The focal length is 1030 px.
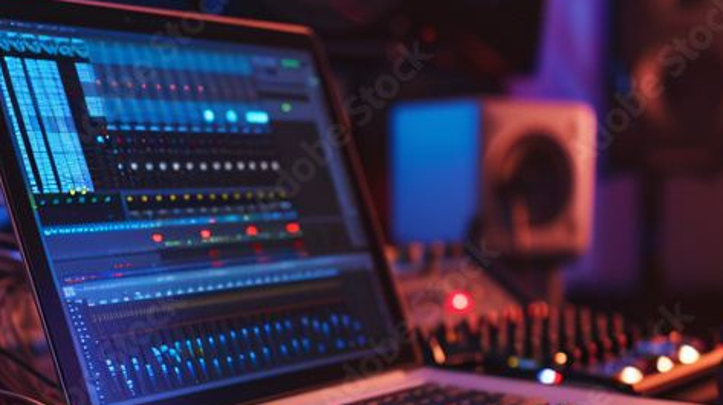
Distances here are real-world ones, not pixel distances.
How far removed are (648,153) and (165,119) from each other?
1.91 m

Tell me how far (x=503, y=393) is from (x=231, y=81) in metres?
0.38

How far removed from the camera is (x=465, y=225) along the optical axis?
2062 millimetres

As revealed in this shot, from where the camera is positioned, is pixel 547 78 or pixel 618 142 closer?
pixel 618 142

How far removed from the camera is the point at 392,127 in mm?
2203

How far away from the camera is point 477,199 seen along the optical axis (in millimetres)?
2054

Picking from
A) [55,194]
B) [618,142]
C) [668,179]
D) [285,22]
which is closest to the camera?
[55,194]

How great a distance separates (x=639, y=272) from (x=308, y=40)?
2126mm

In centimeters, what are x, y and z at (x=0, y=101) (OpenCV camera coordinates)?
(-27, -8, 74)

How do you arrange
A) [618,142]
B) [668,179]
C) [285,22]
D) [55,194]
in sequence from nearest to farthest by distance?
1. [55,194]
2. [285,22]
3. [618,142]
4. [668,179]

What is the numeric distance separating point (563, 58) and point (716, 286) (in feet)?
2.64

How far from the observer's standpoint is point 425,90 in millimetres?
2459

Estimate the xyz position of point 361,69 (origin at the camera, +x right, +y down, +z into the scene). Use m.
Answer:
(0.00, -0.29, 2.32)

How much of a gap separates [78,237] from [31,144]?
0.08 m

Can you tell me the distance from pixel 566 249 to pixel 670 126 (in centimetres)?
60

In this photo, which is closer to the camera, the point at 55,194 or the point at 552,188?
the point at 55,194

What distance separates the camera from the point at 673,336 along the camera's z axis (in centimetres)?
119

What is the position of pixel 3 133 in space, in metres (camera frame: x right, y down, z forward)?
(-0.26, -0.05, 0.74)

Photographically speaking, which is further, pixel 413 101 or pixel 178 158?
pixel 413 101

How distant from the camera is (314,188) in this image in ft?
3.37

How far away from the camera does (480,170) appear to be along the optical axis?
205cm

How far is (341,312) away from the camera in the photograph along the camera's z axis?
1.00m

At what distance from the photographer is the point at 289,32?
1.07 metres
